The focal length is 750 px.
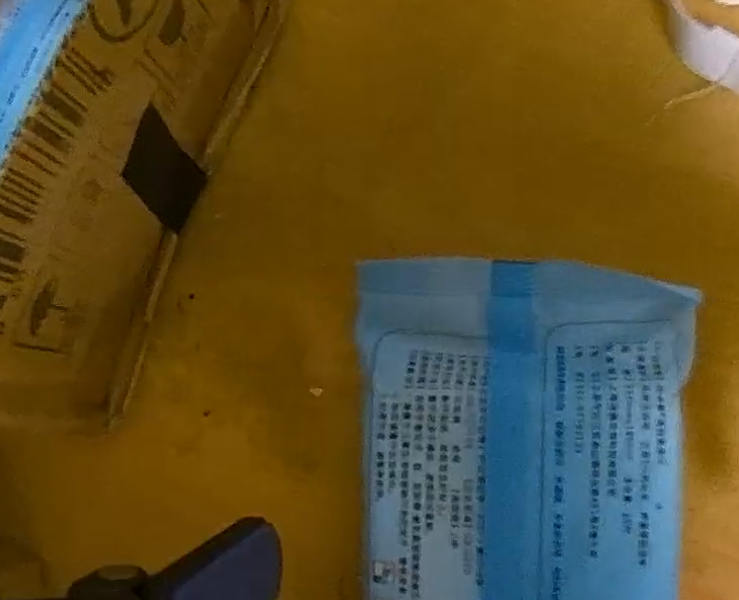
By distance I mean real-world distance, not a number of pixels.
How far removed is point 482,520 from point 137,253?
4.13 inches

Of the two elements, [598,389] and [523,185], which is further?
[523,185]

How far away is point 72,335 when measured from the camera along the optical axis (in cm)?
16.6

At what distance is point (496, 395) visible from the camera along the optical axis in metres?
0.16

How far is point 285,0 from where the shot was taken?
0.683 feet

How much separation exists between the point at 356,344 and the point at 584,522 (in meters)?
0.07

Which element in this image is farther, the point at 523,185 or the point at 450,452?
the point at 523,185

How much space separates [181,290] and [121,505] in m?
0.06

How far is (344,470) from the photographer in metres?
0.18

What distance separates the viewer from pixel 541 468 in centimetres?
15.5

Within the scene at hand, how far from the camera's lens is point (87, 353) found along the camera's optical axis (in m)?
0.17

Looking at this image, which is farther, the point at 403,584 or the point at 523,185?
the point at 523,185

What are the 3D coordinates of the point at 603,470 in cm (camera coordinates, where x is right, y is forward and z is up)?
(4.9, 15.3, -3.7)

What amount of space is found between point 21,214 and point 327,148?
0.09 metres

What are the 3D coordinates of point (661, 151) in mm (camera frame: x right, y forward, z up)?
(72, 176, 38)

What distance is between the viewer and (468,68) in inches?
7.54

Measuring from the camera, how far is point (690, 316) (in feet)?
0.52

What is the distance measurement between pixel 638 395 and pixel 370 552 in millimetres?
69

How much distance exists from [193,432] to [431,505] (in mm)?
69

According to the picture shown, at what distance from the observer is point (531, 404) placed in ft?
0.52

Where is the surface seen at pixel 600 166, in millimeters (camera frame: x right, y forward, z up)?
(56, 179, 34)
